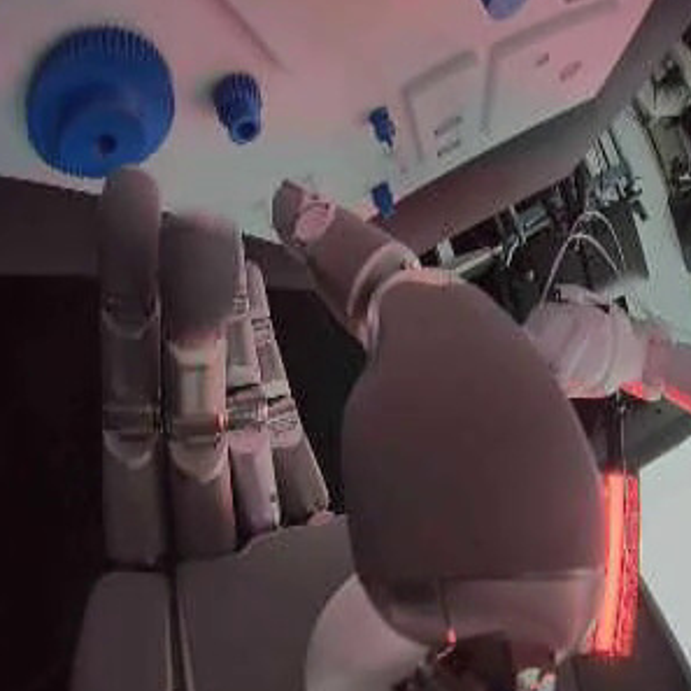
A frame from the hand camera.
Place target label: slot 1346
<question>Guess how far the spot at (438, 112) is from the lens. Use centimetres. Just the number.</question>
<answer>21.4</answer>
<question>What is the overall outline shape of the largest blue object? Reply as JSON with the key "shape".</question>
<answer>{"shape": "round"}</answer>
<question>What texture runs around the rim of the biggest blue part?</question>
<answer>Its rim is ridged with many small, evenly spaced teeth.</answer>
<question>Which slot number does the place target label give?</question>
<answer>The label gives slot 1346.</answer>
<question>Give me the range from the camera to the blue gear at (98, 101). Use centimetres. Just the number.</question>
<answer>7.5</answer>
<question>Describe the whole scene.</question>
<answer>A grey robotic hand with jointed fingers reaches toward a pale board holding several blue parts, including toothed gears. On the right, a white-gloved hand and a glowing red strip are visible, with cluttered equipment in the background.</answer>
